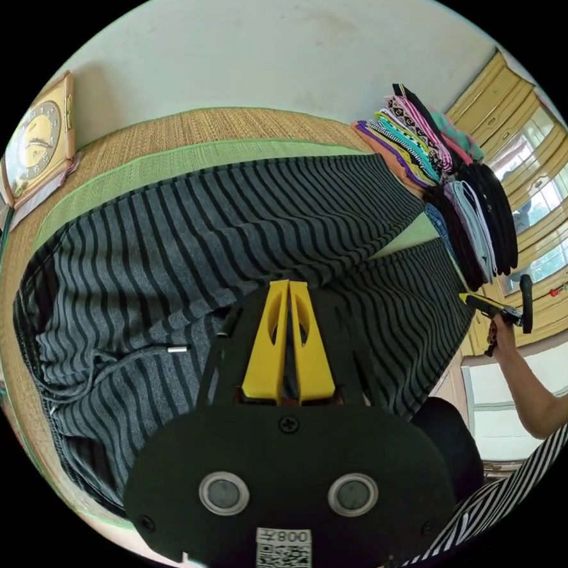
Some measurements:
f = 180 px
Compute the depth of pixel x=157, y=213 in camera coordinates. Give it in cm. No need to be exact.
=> About 22 cm from the camera.
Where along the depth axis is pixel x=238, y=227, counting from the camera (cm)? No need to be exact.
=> Depth: 23 cm.
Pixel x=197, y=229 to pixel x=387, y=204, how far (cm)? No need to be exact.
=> Straight line: 42 cm.
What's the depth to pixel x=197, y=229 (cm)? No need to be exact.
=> The camera is 22 cm from pixel x=197, y=229.
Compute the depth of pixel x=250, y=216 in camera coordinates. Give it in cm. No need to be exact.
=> That's 25 cm.
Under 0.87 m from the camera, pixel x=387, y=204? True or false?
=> True.
